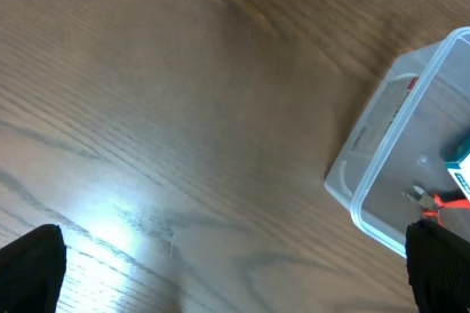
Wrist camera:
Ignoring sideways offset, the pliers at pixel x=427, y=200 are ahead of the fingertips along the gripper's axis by 23.9cm.
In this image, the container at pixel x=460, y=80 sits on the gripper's right.
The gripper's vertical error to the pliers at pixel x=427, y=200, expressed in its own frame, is 18.9cm down.
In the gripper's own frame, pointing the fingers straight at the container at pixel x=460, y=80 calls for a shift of 22.7cm to the right and 7.6cm down.
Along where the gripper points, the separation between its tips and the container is 29.8cm.
